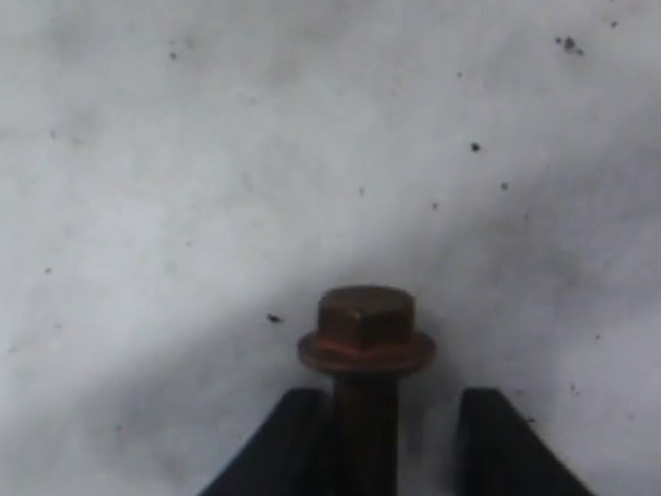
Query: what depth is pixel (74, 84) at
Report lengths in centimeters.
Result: 11.0
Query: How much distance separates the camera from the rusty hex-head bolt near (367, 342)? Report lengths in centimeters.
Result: 9.8
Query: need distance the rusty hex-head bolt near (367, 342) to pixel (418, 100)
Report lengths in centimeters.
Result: 3.7
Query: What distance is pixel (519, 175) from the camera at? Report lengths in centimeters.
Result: 11.3
